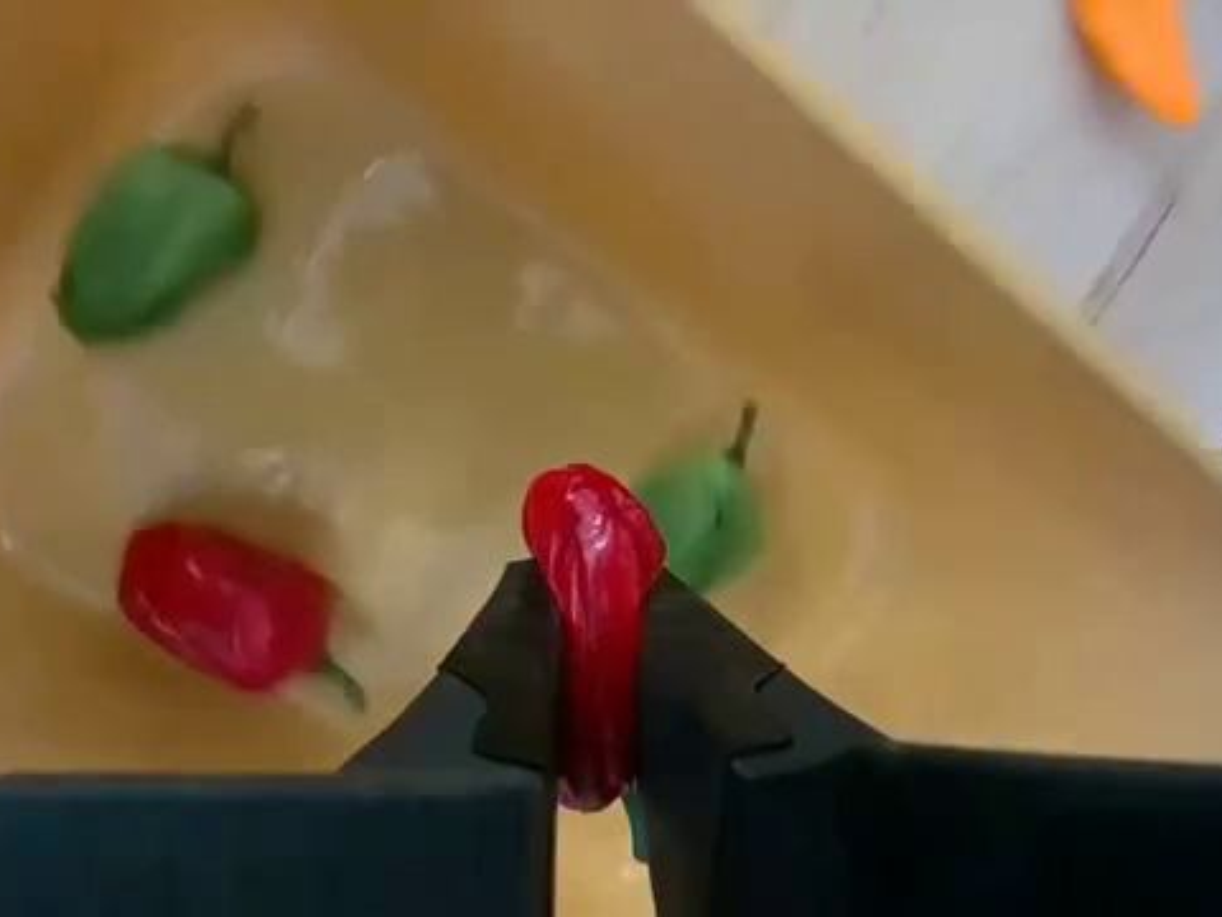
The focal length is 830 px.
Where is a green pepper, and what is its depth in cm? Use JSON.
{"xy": [164, 233], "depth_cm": 14.4}
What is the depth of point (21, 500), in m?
0.157
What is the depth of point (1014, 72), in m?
0.165
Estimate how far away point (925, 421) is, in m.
0.146
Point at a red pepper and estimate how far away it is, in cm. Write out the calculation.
Location: (594, 543)
Edges: (583, 466), (628, 786)
Apparent size = sqrt((628 - 583)**2 + (786 - 466)**2) = 323 px
Physical size ~ 3.6 cm
Depth = focal length * physical size / apparent size = 830 * 3.6 / 323 = 9.3 cm
